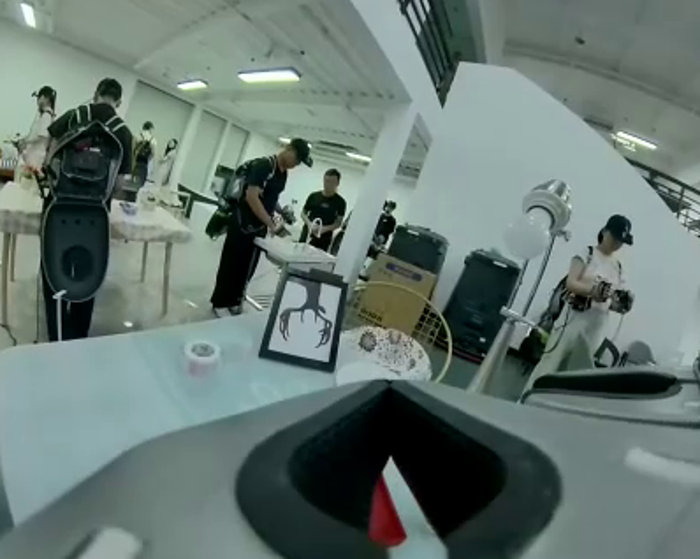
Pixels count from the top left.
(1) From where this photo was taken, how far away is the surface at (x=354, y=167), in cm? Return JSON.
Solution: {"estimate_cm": 483.1}
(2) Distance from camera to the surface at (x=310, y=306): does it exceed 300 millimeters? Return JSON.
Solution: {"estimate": true}
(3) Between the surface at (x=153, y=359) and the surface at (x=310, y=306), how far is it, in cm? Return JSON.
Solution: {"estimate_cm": 30.1}
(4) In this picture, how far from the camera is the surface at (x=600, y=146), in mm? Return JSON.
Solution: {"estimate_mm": 2064}
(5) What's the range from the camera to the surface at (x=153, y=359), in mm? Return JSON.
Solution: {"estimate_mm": 375}
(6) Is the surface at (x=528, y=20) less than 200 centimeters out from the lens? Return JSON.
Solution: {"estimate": false}
